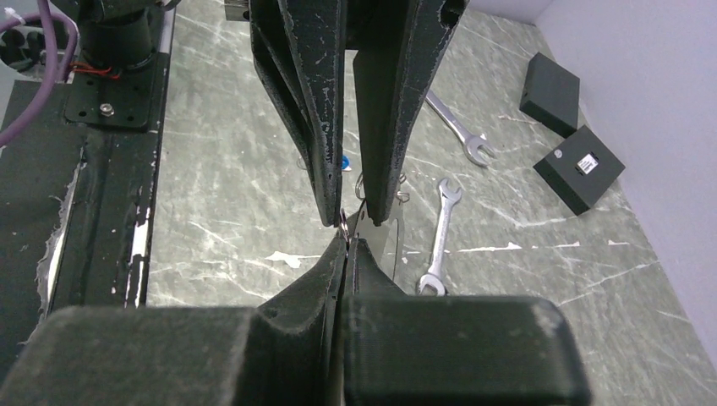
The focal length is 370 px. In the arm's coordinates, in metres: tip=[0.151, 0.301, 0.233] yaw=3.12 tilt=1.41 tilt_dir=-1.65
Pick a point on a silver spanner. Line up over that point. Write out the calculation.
Silver spanner: at (431, 279)
Spot straight below the gripper: (276, 339)
Gap right in the picture: about 0.161 m
Gap up in the picture: about 0.074 m
Picture right, in the arm's axes = (cos(yaw), sin(yaw)) = (cos(3.12), sin(3.12)) = (-1.000, 0.022)
Picture up, in the arm's axes = (-sin(yaw), cos(yaw)) = (-0.022, -1.000)
Move = gap right * picture right + gap up * picture up = 0.161 * (-1.000, 0.022) + 0.074 * (-0.022, -1.000) = (-0.163, -0.070) m
Goal = tip + move = (0.151, 0.301) + (-0.163, -0.070) = (-0.012, 0.231) m
Length of the move = sqrt((-0.163)^2 + (-0.070)^2) = 0.177 m
Already lined up (within 0.02 m)? 0.177 >= 0.02, so no
